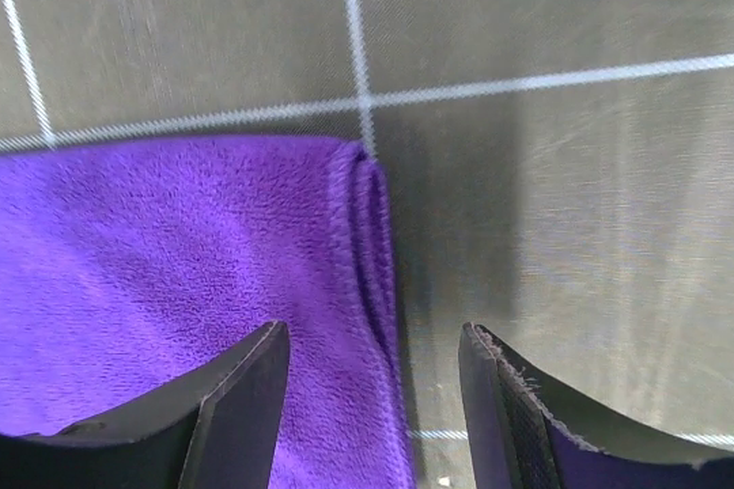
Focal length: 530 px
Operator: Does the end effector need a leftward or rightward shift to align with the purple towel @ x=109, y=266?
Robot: Left.
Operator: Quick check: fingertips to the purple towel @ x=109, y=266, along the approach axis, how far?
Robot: Around 0.9 inches.
